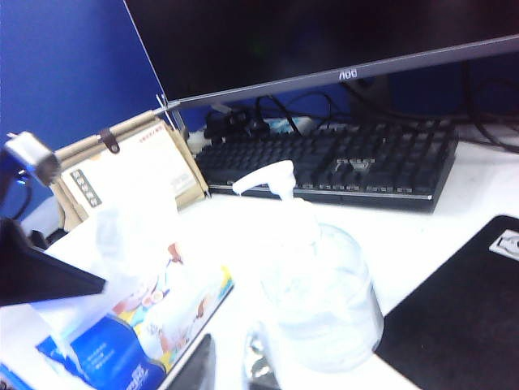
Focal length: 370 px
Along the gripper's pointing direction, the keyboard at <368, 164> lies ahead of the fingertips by 355 mm.
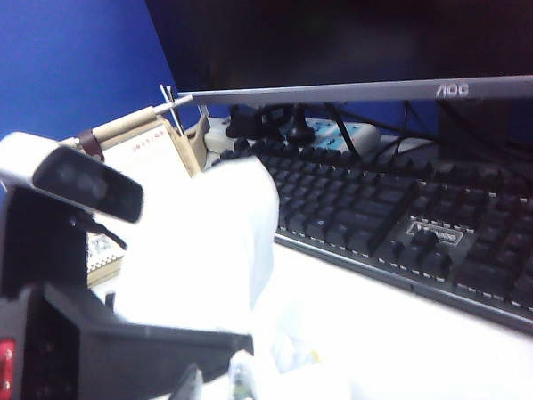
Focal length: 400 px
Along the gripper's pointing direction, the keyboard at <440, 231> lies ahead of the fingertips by 220 mm.
